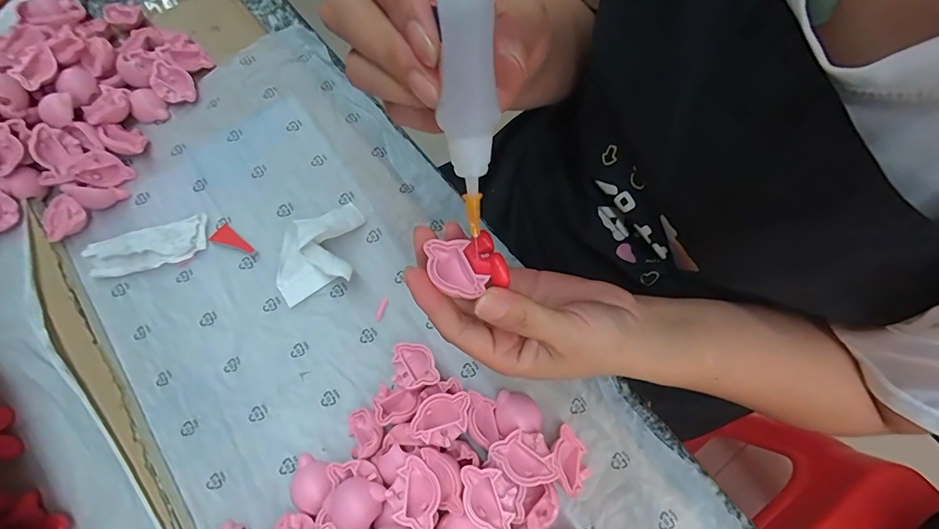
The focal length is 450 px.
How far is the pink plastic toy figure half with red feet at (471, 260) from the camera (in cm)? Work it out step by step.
Edges: (427, 273), (505, 260)
Actual span ≈ 3.6 cm
Span in pixels = √((505 − 427)² + (273 − 260)²) = 79 px
Distance from the camera = focal length × actual span / span in pixels = 450 × 3.6 / 79 = 20.5 cm
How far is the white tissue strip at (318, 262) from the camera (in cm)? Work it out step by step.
Edges: (280, 264), (365, 222)
Actual span ≈ 6.5 cm
Span in pixels = √((365 − 280)² + (264 − 222)²) = 95 px
Distance from the camera = focal length × actual span / span in pixels = 450 × 6.5 / 95 = 30.8 cm
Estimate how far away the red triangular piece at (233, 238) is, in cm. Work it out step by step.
Edges: (209, 236), (256, 251)
Actual span ≈ 3.5 cm
Span in pixels = √((256 − 209)² + (251 − 236)²) = 49 px
Distance from the camera = focal length × actual span / span in pixels = 450 × 3.5 / 49 = 32.1 cm
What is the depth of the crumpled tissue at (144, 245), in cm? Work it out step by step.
Edges: (81, 254), (207, 221)
Actual span ≈ 9.4 cm
Span in pixels = √((207 − 81)² + (254 − 221)²) = 130 px
Distance from the camera = focal length × actual span / span in pixels = 450 × 9.4 / 130 = 32.5 cm
